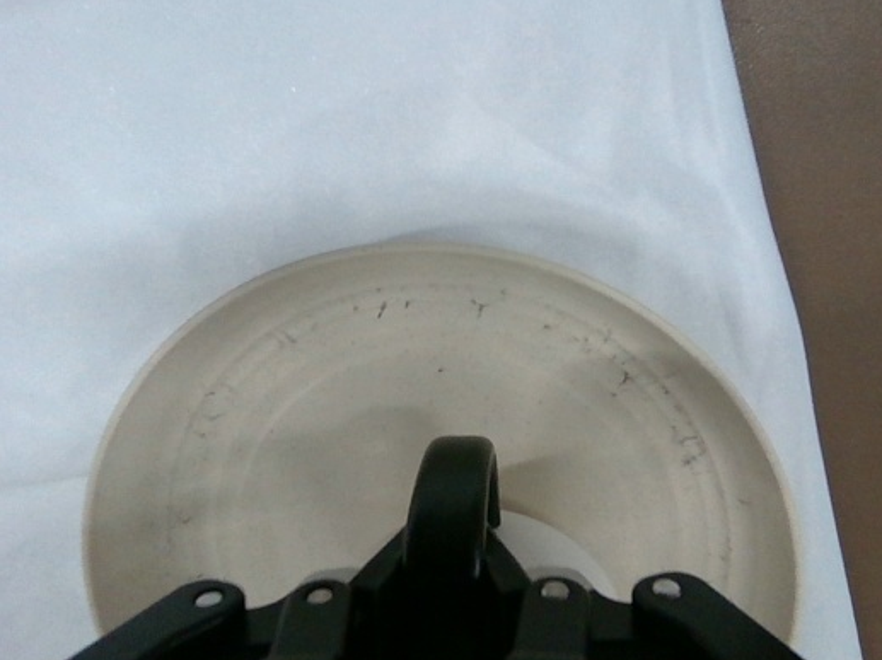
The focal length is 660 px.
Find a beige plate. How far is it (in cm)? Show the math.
Location: (263, 445)
Opposite edges: (107, 434), (763, 444)
Apparent size = sqrt((763 - 107)**2 + (444 - 434)**2) = 656 px
Real size ~ 21.2 cm
Depth = focal length * real size / apparent size = 660 * 21.2 / 656 = 21.3 cm
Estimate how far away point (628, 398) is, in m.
0.21
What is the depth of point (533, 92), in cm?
20.1
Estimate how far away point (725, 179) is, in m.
0.20
